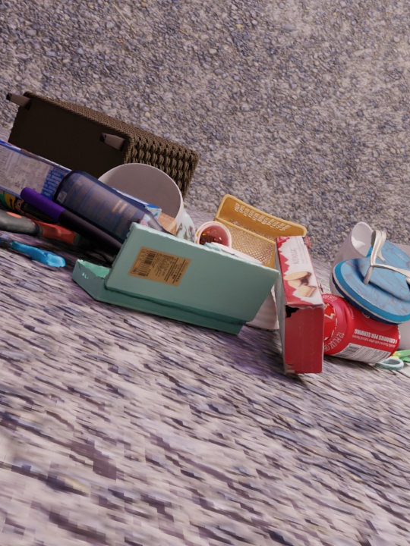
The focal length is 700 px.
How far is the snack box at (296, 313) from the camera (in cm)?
78.4
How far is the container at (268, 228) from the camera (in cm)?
141.2
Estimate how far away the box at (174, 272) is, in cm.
70.9
